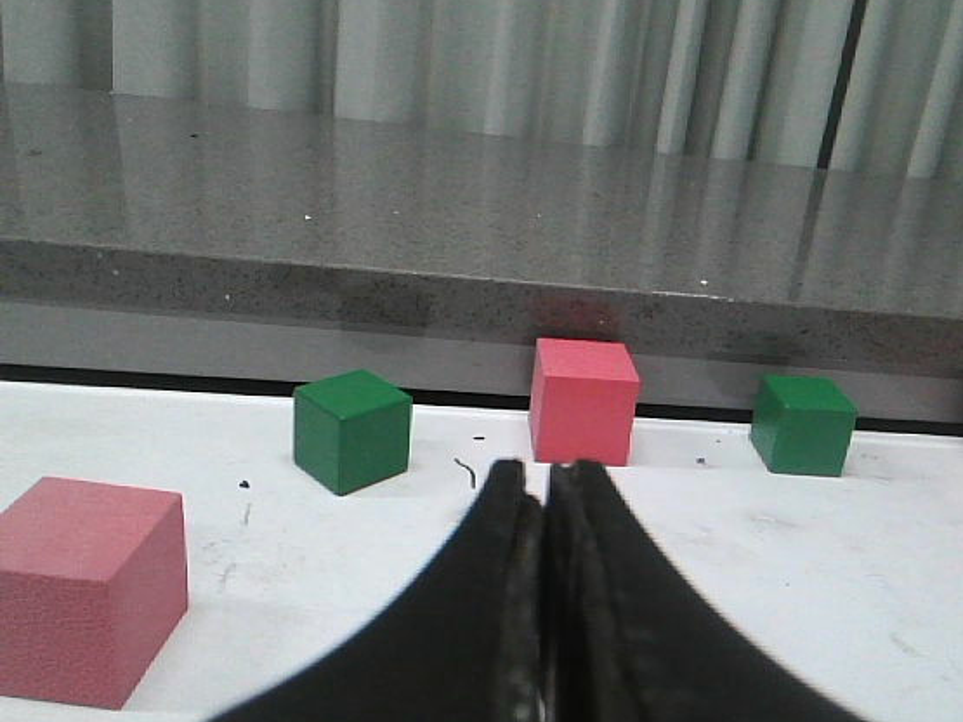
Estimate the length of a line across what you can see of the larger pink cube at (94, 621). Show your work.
True size ≈ 8.6 cm
Endpoints: (94, 481), (94, 705)
Apparent size = 705 - 481 = 224 px
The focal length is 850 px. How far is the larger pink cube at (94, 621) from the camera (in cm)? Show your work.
Distance from the camera = focal length * true size / apparent size = 850 * 8.6 / 224 = 32.6 cm
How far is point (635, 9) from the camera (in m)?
1.112
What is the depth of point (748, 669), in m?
0.070
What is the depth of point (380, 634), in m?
0.074
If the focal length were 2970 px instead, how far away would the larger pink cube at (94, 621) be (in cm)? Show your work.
Distance from the camera = focal length * true size / apparent size = 2970 * 8.6 / 224 = 114.0 cm
